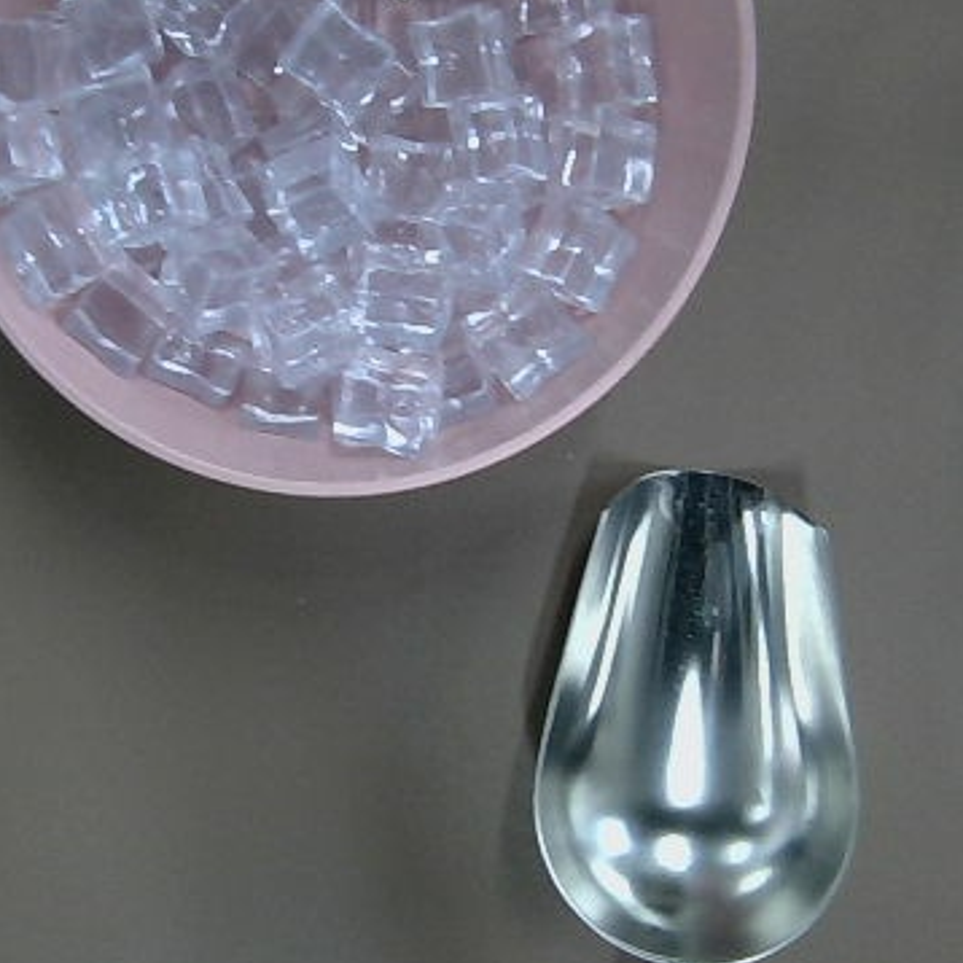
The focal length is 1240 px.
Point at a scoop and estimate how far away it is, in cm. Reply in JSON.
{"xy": [695, 797], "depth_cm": 37.9}
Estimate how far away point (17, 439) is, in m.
0.400
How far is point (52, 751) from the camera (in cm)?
41.3
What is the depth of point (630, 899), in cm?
37.2
